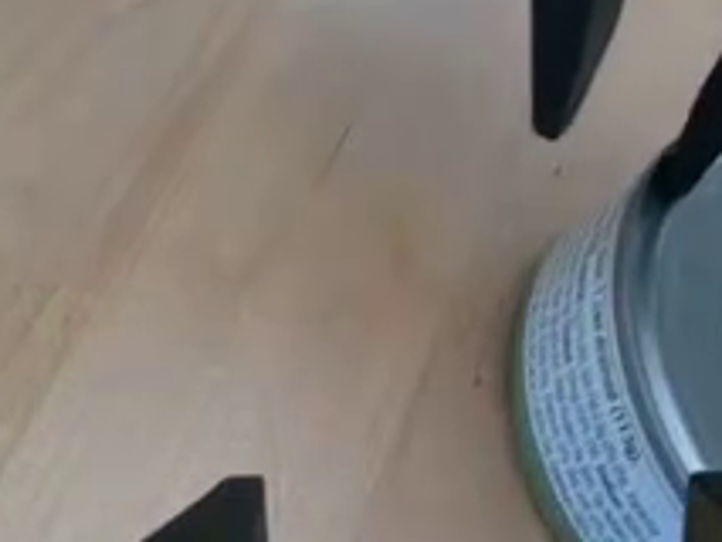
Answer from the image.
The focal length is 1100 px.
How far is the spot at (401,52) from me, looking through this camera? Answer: 203mm.
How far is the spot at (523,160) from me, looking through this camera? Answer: 205mm.
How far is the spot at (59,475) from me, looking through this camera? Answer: 146mm.
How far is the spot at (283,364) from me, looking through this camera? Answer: 167mm.
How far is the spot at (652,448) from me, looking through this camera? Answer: 149mm.
